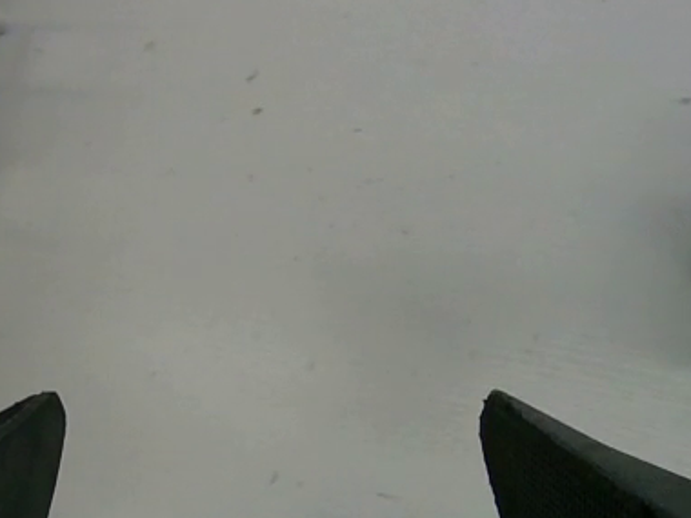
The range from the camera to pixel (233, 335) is 42 cm.
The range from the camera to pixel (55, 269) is 47 cm.
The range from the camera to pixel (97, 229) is 47 cm.
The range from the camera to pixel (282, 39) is 48 cm.
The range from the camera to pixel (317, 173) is 44 cm.
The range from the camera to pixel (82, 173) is 49 cm.
